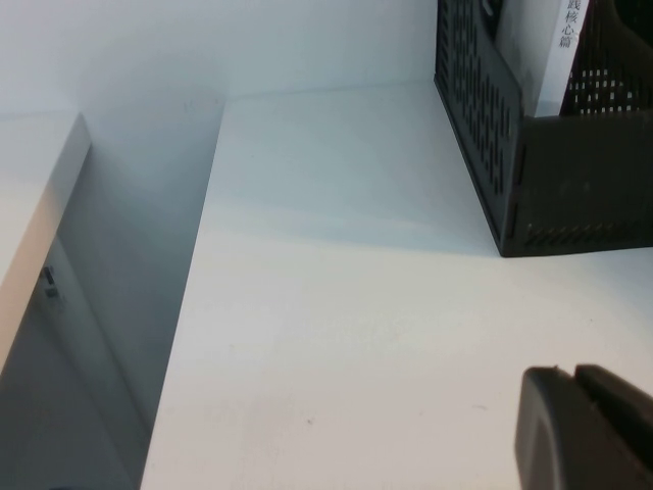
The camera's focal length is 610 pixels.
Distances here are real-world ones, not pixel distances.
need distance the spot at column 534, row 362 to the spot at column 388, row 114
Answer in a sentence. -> As the crow flies, the spot at column 534, row 362 to the spot at column 388, row 114 is 28.9 cm.
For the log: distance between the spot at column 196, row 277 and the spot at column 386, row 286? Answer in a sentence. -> The distance of the spot at column 196, row 277 from the spot at column 386, row 286 is about 12.4 cm.
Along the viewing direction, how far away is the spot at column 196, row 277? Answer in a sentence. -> In this image, the depth of the spot at column 196, row 277 is roughly 40.0 cm.
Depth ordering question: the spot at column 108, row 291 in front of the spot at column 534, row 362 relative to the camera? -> No.
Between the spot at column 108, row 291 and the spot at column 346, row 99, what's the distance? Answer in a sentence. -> The spot at column 108, row 291 and the spot at column 346, row 99 sit about 36.9 cm from each other.
